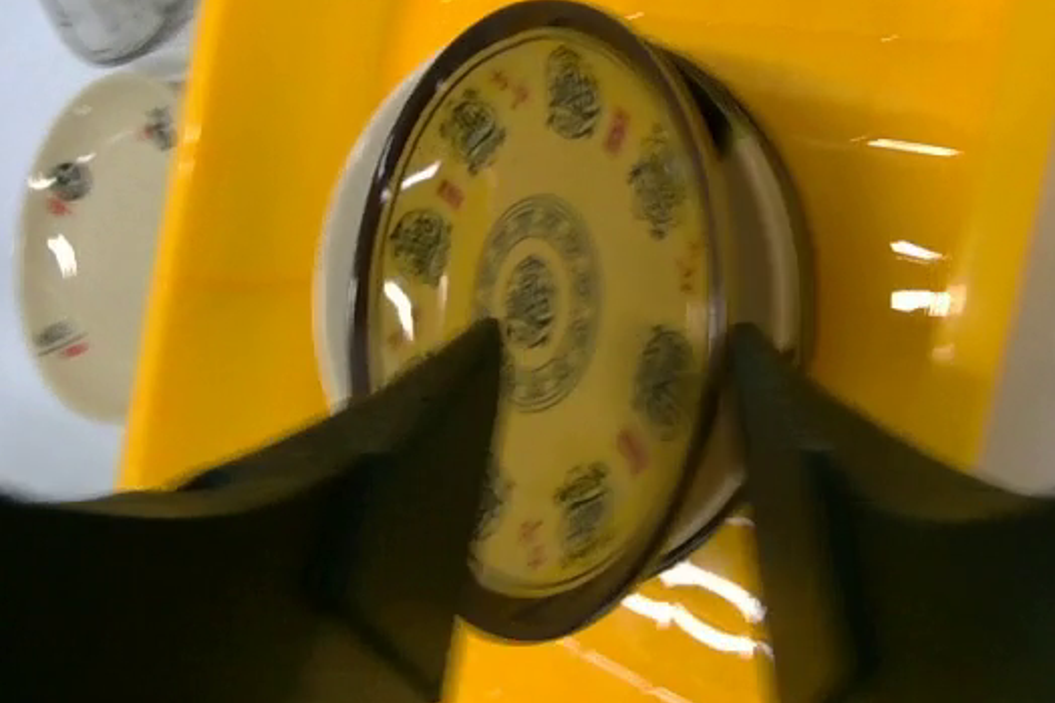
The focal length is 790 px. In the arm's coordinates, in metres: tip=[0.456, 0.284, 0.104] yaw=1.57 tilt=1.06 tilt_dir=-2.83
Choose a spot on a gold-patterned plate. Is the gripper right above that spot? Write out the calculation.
Gold-patterned plate: at (544, 202)
Going straight down, the gripper lands at: (683, 337)
Error right in the image: about -0.044 m
Error up in the image: about 0.034 m
Image right, in the arm's axes = (cos(yaw), sin(yaw)) = (cos(1.57), sin(1.57)) = (0.001, 1.000)
Image up, in the arm's axes = (-sin(yaw), cos(yaw)) = (-1.000, 0.001)
Move = error right * image right + error up * image up = -0.044 * (0.001, 1.000) + 0.034 * (-1.000, 0.001) = (-0.034, -0.044) m
Target = tip + move = (0.456, 0.284) + (-0.034, -0.044) = (0.422, 0.240) m
Distance to move = sqrt((-0.034)^2 + (-0.044)^2) = 0.056 m
Lined up (within 0.02 m)? 0.056 >= 0.02, so no
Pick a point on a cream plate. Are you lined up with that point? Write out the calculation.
Cream plate: at (97, 178)
Going straight down, the gripper lands at: (683, 337)
Error right in the image: about -0.326 m
Error up in the image: about 0.071 m
Image right, in the arm's axes = (cos(yaw), sin(yaw)) = (cos(1.57), sin(1.57)) = (0.001, 1.000)
Image up, in the arm's axes = (-sin(yaw), cos(yaw)) = (-1.000, 0.001)
Move = error right * image right + error up * image up = -0.326 * (0.001, 1.000) + 0.071 * (-1.000, 0.001) = (-0.071, -0.326) m
Target = tip + move = (0.456, 0.284) + (-0.071, -0.326) = (0.385, -0.042) m
Distance to move = sqrt((-0.071)^2 + (-0.326)^2) = 0.334 m
Lined up (within 0.02 m)? 0.334 >= 0.02, so no
